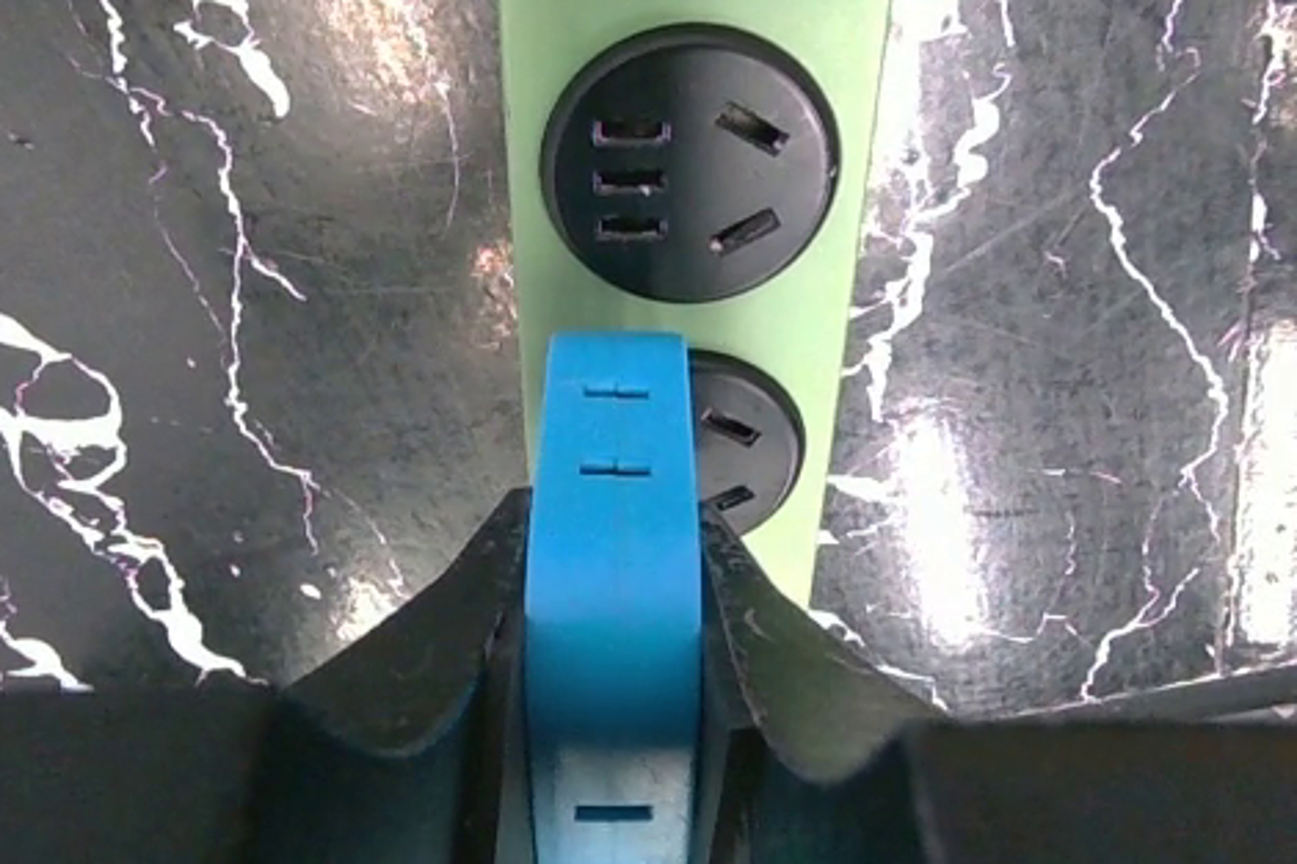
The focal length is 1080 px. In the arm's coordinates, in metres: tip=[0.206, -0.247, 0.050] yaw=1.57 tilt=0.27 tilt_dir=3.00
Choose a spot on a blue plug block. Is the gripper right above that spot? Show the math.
Blue plug block: pixel (614, 570)
Going straight down, the gripper lands at: (624, 514)
Error right in the image ≈ -0.002 m
Error up in the image ≈ 0.029 m, ignoring height (the point only appears below the landing spot because of the viewpoint)
Image right, in the arm's axes = (cos(yaw), sin(yaw)) = (cos(1.57), sin(1.57)) = (0.001, 1.000)
Image up, in the arm's axes = (-sin(yaw), cos(yaw)) = (-1.000, 0.001)
Move = error right * image right + error up * image up = -0.002 * (0.001, 1.000) + 0.029 * (-1.000, 0.001) = (-0.029, -0.002) m
Goal = tip + move = (0.206, -0.247) + (-0.029, -0.002) = (0.177, -0.249) m
Distance to move = sqrt((-0.029)^2 + (-0.002)^2) = 0.029 m
Lined up (within 0.02 m)? 0.029 >= 0.02, so no
